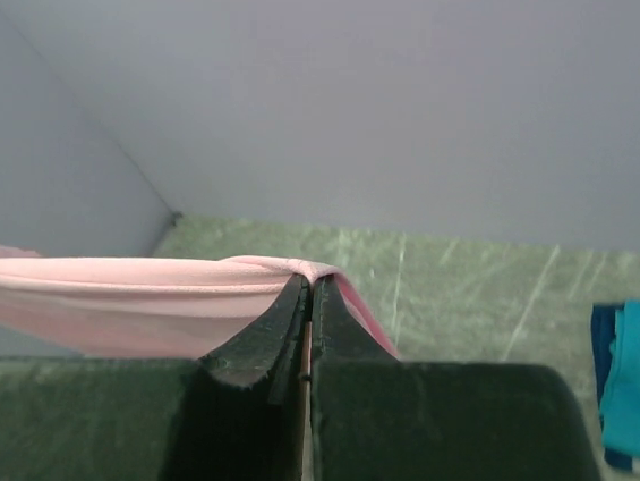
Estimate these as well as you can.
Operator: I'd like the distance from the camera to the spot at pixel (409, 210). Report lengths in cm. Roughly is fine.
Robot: That's 73cm.
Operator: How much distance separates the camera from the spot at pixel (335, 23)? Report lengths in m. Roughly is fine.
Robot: The camera is 0.51m from the spot at pixel (335, 23).
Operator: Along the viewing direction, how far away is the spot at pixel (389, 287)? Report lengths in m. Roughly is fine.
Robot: The depth is 0.72m.
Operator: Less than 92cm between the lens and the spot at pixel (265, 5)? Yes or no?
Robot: yes
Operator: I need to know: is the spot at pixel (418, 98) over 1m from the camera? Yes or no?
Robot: no
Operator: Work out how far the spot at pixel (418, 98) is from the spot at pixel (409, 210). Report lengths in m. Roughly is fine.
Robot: Somewhere around 0.22m.
